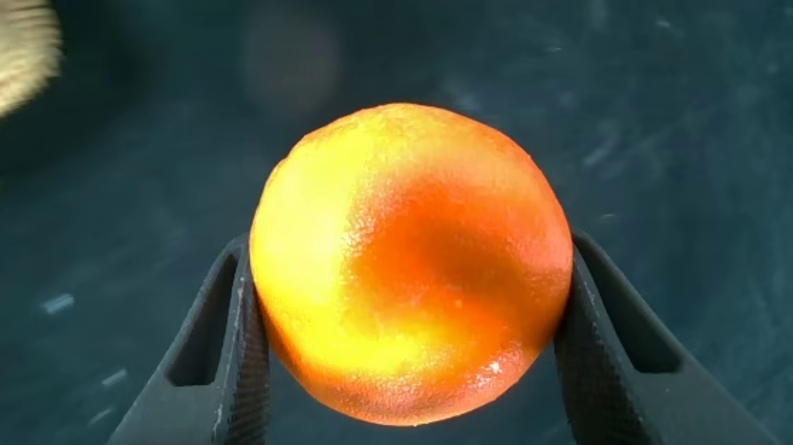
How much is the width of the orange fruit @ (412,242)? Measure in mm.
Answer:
I'd say 66 mm.
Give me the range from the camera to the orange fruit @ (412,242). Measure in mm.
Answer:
It's roughly 83 mm from the lens.
